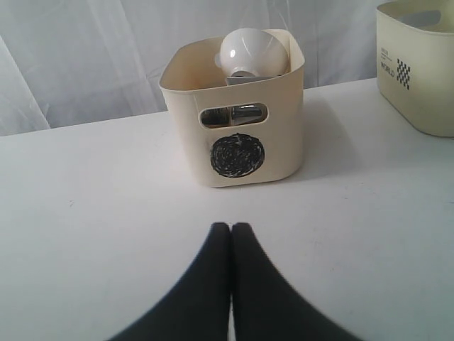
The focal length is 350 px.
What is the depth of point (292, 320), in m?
0.065
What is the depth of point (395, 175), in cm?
42.7
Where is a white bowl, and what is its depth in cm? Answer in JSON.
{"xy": [251, 52], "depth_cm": 50.7}
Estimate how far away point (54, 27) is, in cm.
72.2
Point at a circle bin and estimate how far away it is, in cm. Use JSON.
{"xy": [260, 150], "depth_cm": 41.9}
